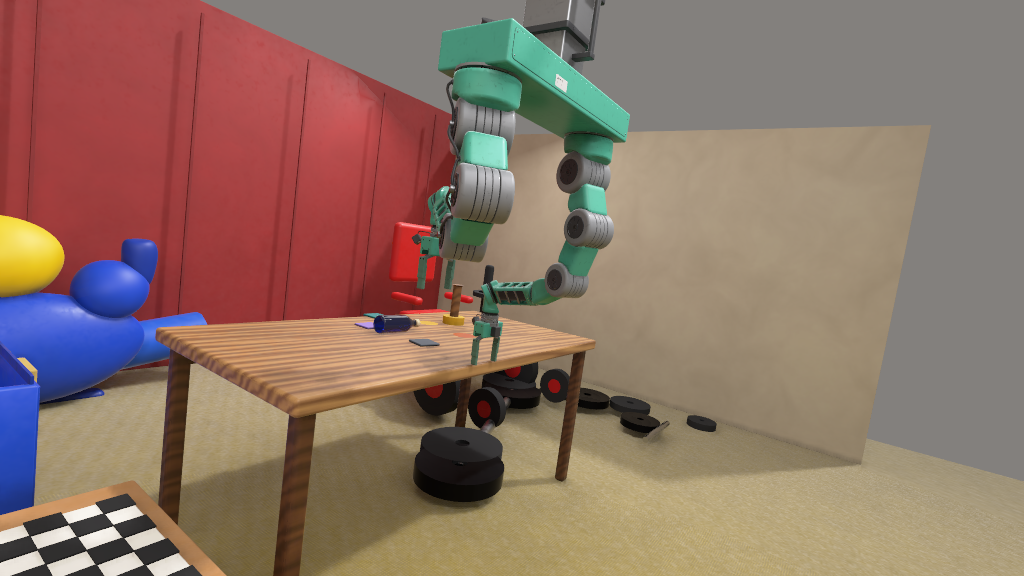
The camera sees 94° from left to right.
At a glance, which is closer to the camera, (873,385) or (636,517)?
(636,517)

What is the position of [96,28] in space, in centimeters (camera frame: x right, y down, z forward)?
(-252.5, -157.7, 291.8)

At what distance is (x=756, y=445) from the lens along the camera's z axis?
11.659 feet

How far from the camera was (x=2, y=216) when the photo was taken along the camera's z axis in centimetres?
248.4

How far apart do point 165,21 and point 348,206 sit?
1853 millimetres

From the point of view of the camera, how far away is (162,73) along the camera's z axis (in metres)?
3.221

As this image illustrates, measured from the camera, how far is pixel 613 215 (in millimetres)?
4521

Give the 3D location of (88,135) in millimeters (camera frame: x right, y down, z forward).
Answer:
(-2616, -942, 2967)

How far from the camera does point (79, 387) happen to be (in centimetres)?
268.4

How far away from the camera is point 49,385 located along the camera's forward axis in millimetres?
2543

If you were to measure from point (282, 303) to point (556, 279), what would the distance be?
3.516 metres

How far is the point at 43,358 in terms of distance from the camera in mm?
2492

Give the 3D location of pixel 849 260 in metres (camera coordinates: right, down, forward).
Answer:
(2.452, -0.200, 3.490)

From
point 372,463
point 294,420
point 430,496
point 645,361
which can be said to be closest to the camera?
point 294,420

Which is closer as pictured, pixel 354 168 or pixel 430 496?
pixel 430 496

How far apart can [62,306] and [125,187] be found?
0.948 m

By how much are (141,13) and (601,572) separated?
13.580 feet

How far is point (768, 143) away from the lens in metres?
3.790

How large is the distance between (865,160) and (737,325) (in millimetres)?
1480

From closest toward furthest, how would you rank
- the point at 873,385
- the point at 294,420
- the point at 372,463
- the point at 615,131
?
1. the point at 294,420
2. the point at 615,131
3. the point at 372,463
4. the point at 873,385

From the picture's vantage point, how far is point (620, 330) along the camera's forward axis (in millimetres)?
4475

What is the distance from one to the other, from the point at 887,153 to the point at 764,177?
77.2cm

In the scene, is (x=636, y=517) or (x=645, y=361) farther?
(x=645, y=361)
